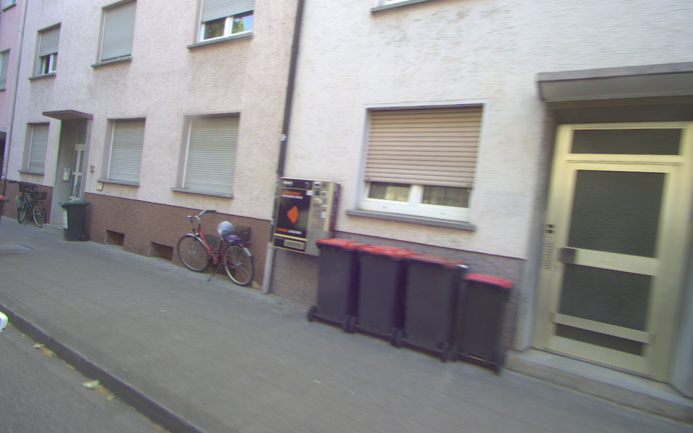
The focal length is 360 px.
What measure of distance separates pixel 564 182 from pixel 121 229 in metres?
8.57

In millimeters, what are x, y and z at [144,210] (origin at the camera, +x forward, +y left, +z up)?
(7774, 4282, 111)

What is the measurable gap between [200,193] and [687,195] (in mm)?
6843

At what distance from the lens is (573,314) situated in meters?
3.92

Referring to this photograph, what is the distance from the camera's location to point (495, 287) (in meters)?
3.56

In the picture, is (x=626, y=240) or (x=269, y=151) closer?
(x=626, y=240)

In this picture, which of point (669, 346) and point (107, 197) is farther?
point (107, 197)

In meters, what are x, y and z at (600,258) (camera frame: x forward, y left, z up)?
(3.86, -2.71, -0.43)

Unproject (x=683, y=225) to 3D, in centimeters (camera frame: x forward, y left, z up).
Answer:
(352, -328, -9)

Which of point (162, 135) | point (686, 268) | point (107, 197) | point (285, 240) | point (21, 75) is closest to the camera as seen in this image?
point (686, 268)

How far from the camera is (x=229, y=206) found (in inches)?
254

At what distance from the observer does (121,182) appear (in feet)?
28.1

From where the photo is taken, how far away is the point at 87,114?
9.31m

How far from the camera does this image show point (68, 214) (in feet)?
27.7

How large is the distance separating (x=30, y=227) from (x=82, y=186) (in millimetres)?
2801

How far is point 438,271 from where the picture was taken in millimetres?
3785

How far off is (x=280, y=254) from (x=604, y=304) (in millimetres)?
4276

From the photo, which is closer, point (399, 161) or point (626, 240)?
point (626, 240)

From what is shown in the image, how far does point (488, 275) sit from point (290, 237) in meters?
2.68

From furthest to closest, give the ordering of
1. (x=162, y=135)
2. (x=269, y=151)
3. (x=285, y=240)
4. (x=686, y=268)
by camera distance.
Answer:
(x=162, y=135) > (x=269, y=151) > (x=285, y=240) > (x=686, y=268)

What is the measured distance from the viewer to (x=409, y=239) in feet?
15.4

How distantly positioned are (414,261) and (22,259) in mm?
7116

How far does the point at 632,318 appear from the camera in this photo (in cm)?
365
